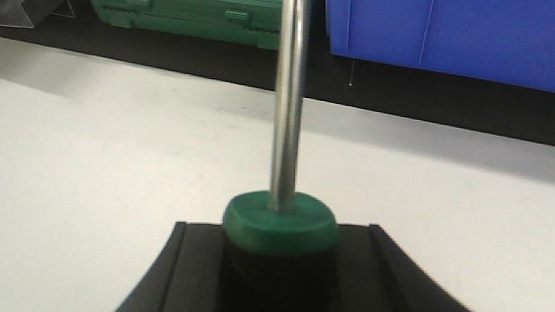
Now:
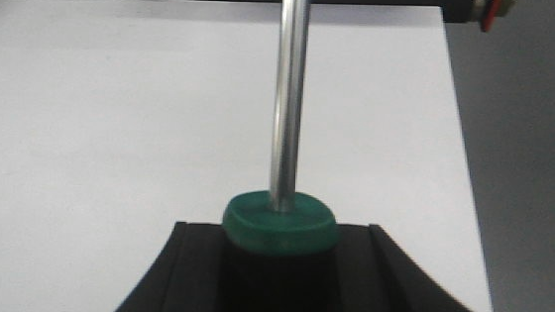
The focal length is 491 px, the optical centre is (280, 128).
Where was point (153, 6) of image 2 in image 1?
[260, 100]
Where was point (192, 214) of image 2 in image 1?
out of view
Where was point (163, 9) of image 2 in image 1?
[272, 106]
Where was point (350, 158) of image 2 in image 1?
out of view
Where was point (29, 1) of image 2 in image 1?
[118, 70]
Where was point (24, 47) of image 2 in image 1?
[102, 139]
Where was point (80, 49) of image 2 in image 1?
[167, 153]
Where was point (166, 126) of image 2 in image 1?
hidden
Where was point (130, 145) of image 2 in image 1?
out of view
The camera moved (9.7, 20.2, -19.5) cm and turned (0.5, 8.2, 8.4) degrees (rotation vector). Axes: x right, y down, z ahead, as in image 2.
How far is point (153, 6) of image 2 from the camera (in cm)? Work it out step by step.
In image 1: (260, 100)
Lens distortion: small
With the camera's turn undone = (260, 100) rotated by (-0.5, -8.2, -8.4) degrees = (185, 112)
Disparity in y = 112 - 6 = 106 px
Pixels from centre = 112 - 128 = -16 px
Depth = (focal length * move down - pixels from centre * move ahead) / disparity = (491 * 20.2 - (-16) * (-19.5)) / 106 = (9918.2 - 312) / 106 = 9606.2 / 106 = 90.6 cm
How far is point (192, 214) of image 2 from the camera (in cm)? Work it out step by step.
In image 1: out of view, so can't triangulate
Estimated depth ~ 59.0 cm
